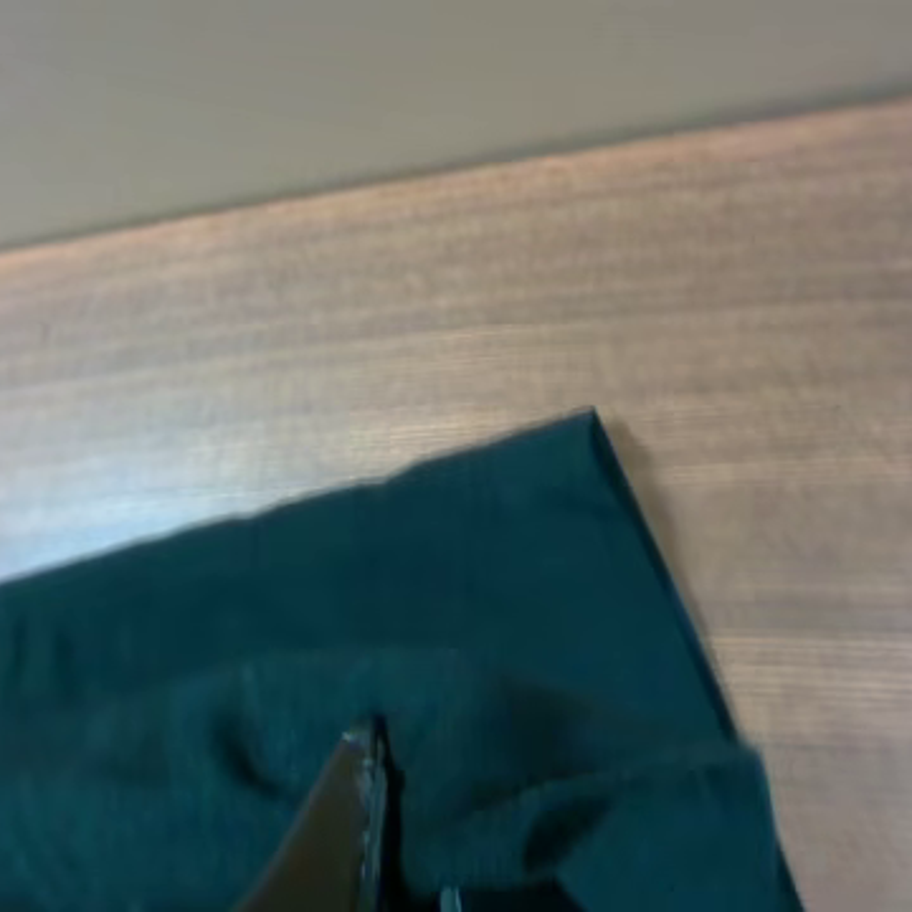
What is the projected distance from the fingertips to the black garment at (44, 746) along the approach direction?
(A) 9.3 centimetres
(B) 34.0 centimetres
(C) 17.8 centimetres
C
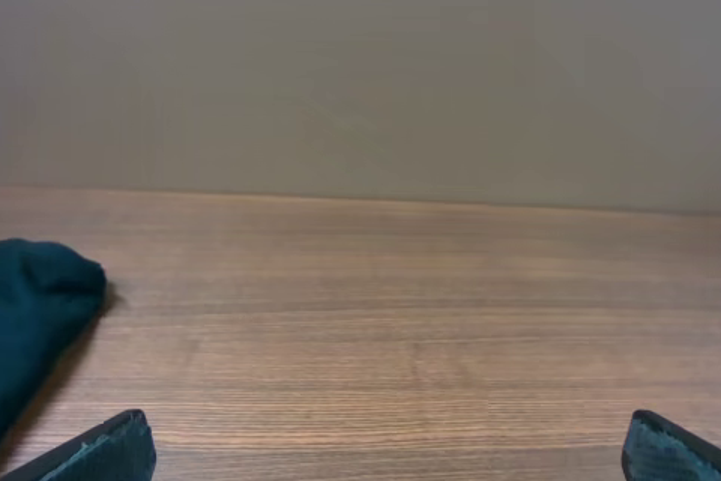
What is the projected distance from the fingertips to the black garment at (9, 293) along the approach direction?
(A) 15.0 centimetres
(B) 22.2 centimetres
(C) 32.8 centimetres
B
